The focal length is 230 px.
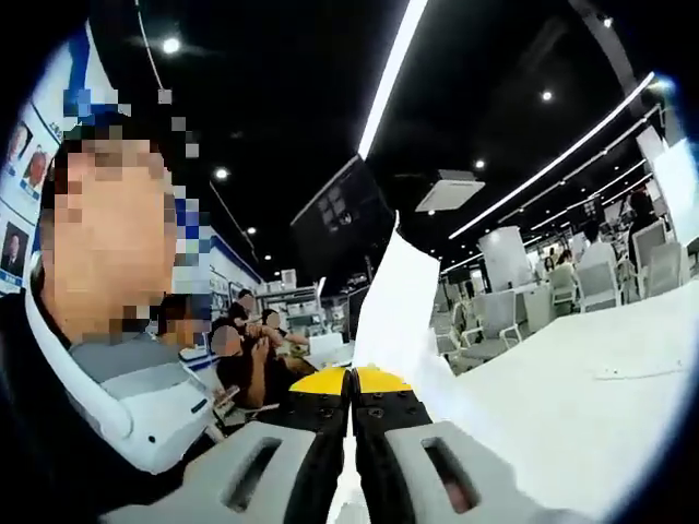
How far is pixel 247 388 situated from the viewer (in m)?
1.10

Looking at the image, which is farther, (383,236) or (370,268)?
(370,268)

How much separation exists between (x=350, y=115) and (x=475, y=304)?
2.65 metres

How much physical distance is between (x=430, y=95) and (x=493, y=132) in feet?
3.83

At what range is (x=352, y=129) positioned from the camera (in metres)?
2.22

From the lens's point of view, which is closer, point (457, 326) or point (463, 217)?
point (457, 326)

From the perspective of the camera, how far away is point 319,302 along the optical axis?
483.2 centimetres

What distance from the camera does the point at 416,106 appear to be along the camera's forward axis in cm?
192.5

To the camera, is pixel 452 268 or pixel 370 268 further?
pixel 452 268

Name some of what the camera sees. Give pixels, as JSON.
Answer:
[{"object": "white desk", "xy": [568, 393]}, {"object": "single sheet", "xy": [399, 317]}]

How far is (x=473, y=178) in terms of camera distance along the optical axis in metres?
2.93

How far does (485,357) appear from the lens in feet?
5.59

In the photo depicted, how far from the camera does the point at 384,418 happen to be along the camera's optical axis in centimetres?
6.7

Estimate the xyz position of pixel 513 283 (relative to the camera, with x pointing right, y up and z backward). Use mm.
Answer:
(4104, -469, -4678)

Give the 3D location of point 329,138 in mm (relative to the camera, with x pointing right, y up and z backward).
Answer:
(-232, 1424, -2299)

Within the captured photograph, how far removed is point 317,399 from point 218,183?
3277 millimetres

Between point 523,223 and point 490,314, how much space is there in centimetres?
445.9

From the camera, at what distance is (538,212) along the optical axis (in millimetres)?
4513
